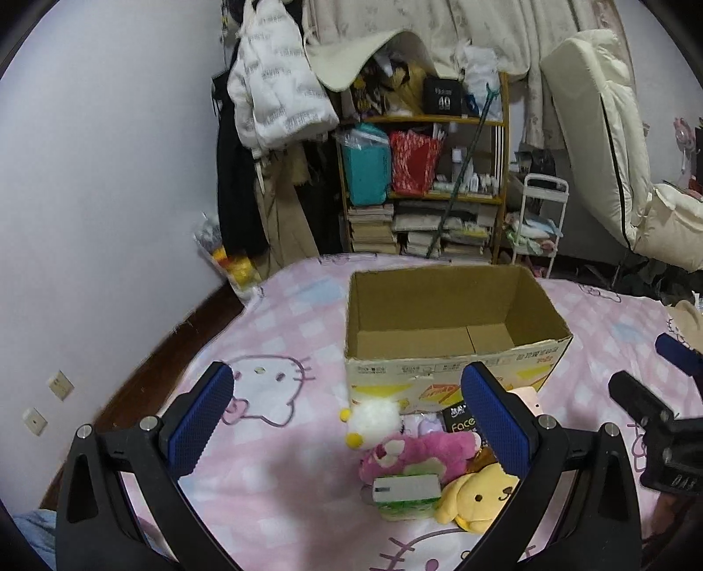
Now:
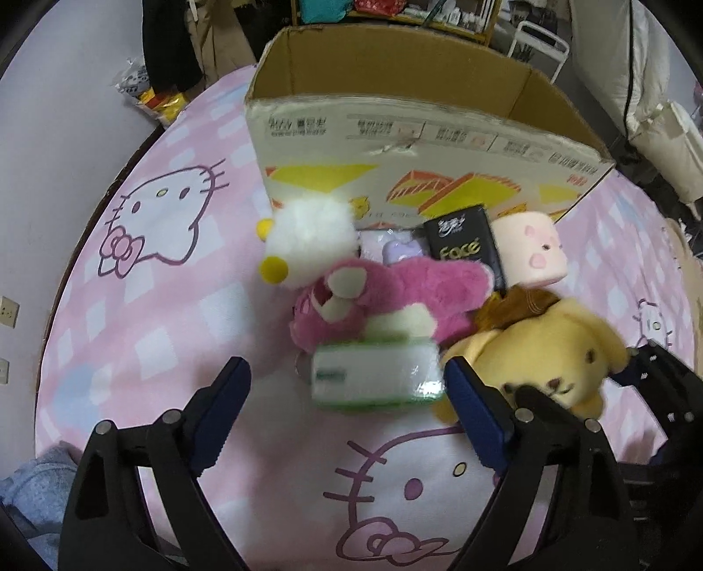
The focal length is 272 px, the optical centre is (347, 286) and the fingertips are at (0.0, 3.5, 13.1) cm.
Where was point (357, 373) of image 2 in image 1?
[396, 488]
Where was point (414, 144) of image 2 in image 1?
[431, 373]
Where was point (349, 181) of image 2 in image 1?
[397, 392]
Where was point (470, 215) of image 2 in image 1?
[469, 403]
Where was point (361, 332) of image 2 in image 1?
[401, 472]
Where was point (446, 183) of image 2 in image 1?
[453, 387]
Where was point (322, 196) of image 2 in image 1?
[382, 399]
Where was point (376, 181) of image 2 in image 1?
[412, 391]
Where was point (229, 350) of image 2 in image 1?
[316, 482]
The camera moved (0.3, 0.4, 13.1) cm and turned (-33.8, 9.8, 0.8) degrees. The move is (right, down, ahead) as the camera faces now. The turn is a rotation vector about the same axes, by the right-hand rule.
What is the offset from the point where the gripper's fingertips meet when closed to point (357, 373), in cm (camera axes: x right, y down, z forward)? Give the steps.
In image 1: (396, 488)
Lens distortion: too large to triangulate
Depth by eye ≈ 10.4 cm
Right of the camera ≈ 0.4 cm
Down from the camera ≈ 3.5 cm
From the fingertips = (right, down, depth) - fingertips = (0.4, 3.5, 10.4) - (0.0, 3.5, 13.1) = (0.4, 0.0, -2.7) cm
Between the fingers? maybe
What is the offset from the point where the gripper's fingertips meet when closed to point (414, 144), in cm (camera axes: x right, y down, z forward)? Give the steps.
In image 1: (431, 373)
Lens distortion: too large to triangulate
Depth by eye ≈ 12.0 cm
Right of the camera ≈ 3.3 cm
Down from the camera ≈ -7.1 cm
From the fingertips = (right, down, depth) - fingertips = (3.3, -7.1, 12.0) - (0.0, 3.5, 13.1) = (3.3, -10.6, -1.1) cm
Between the fingers? no
